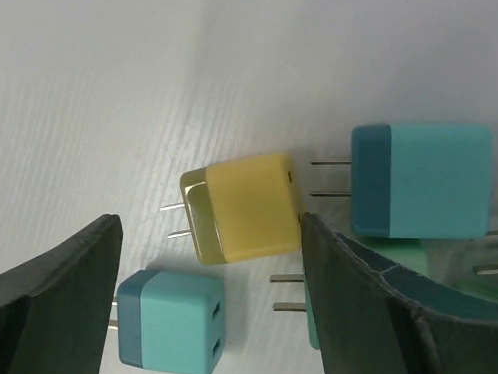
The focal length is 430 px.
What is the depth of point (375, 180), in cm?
15.4
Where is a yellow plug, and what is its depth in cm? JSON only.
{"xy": [247, 208], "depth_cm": 17.2}
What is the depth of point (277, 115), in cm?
19.1
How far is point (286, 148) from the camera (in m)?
0.191
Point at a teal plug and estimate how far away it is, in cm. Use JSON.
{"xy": [170, 321], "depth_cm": 19.0}
